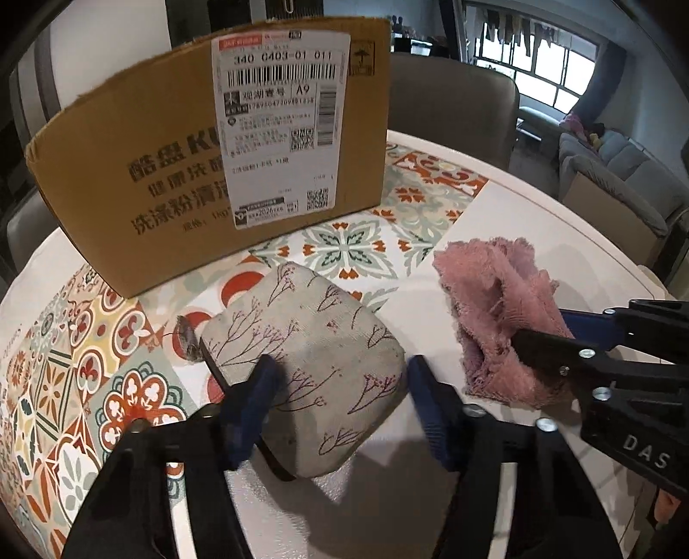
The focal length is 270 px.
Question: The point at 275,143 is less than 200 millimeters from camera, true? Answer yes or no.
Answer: Yes.

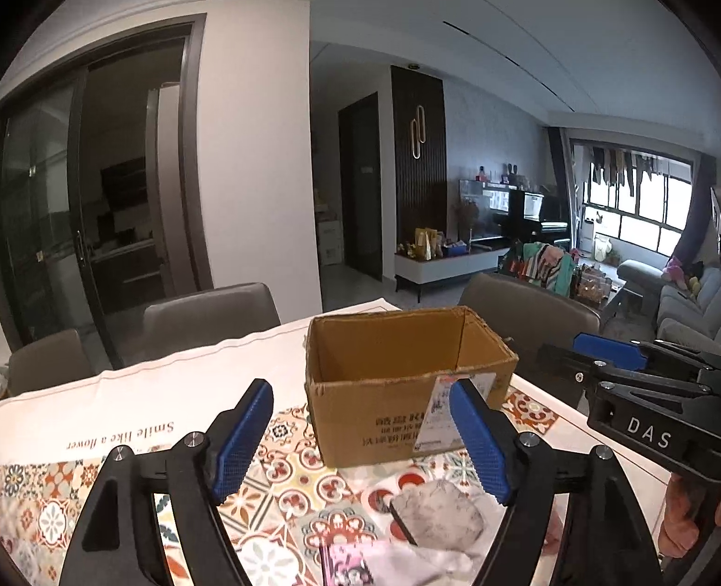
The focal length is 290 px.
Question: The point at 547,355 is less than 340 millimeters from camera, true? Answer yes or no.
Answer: Yes.

